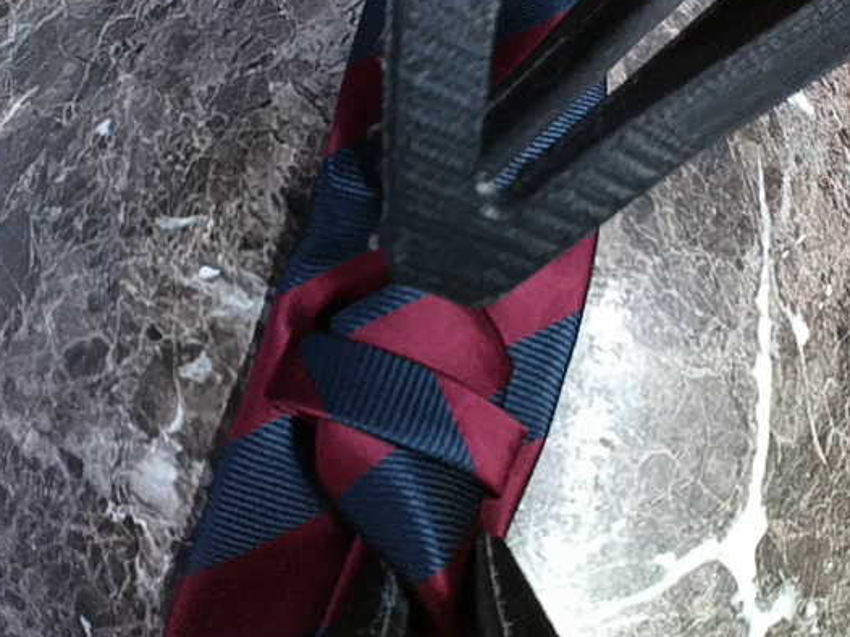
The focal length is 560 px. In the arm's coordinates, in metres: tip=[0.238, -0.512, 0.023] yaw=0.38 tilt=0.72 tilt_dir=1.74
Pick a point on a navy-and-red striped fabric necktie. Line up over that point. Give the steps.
Navy-and-red striped fabric necktie: pixel (396, 396)
Going straight down, the gripper lands at: (437, 553)
Gap right in the picture ≈ -0.010 m
Gap up in the picture ≈ 0.031 m
Picture right, in the arm's axes = (cos(yaw), sin(yaw)) = (cos(0.38), sin(0.38)) = (0.929, 0.371)
Picture up, in the arm's axes = (-sin(yaw), cos(yaw)) = (-0.371, 0.929)
Move = gap right × picture right + gap up × picture up = -0.010 × (0.929, 0.371) + 0.031 × (-0.371, 0.929) = (-0.021, 0.025) m
Target = tip + move = (0.238, -0.512) + (-0.021, 0.025) = (0.217, -0.487) m
Distance to move = √((-0.021)² + 0.025²) = 0.033 m
Lined up to begin with (within 0.02 m)? 0.033 ≥ 0.02, so no
